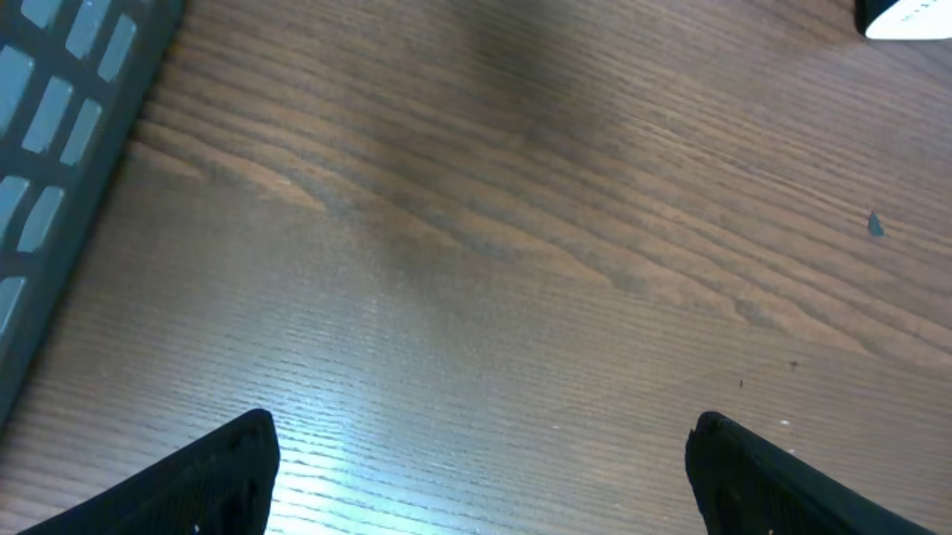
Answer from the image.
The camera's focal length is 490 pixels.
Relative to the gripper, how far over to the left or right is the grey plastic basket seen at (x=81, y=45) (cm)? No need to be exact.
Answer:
left: 14 cm
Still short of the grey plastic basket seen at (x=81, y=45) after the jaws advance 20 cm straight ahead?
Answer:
no
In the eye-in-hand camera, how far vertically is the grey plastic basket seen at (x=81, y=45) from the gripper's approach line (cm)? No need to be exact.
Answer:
up: 7 cm
